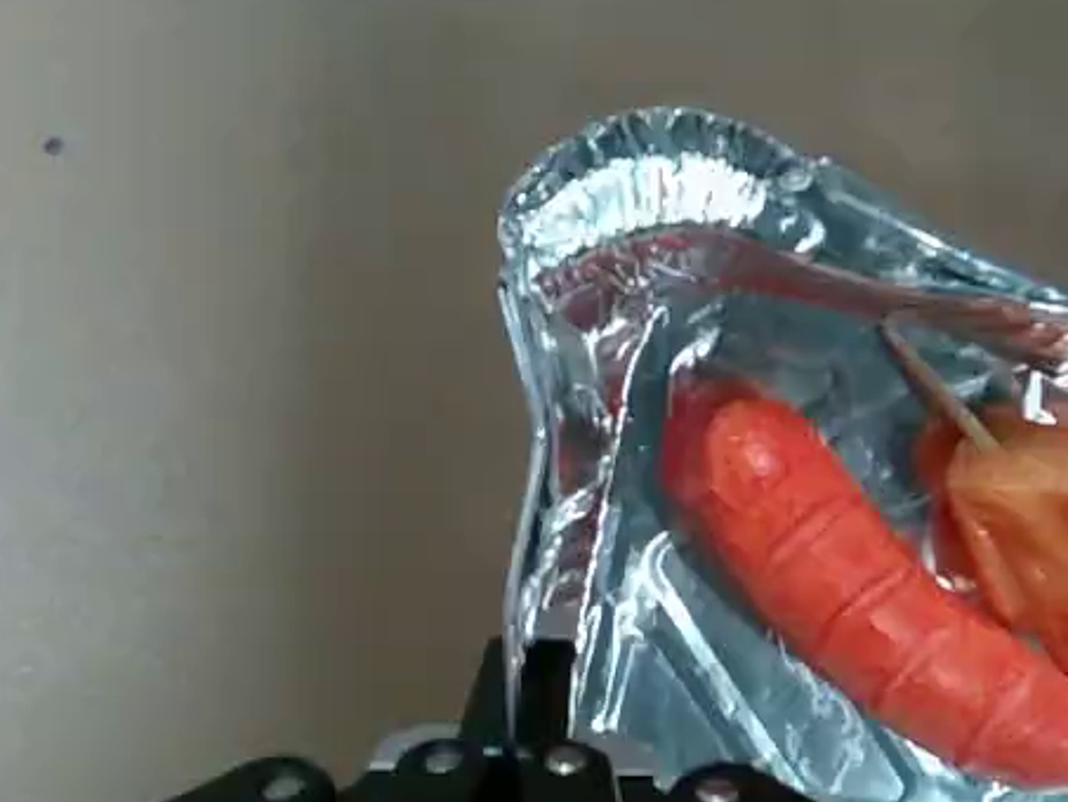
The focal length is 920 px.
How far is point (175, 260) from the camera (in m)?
0.169
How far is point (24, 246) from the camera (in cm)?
16.8
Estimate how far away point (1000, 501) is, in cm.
16.7
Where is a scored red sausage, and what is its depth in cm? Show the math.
Location: (753, 480)
Edge pixels: (673, 410), (1053, 784)
Span in the image = sqrt((1053 - 673)**2 + (784 - 410)**2) = 533 px
True span ~ 9.5 cm
Depth = focal length * true span / span in the image = 920 * 9.5 / 533 = 16.4 cm
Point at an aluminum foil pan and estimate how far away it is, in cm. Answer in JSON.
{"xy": [668, 239], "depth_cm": 14.2}
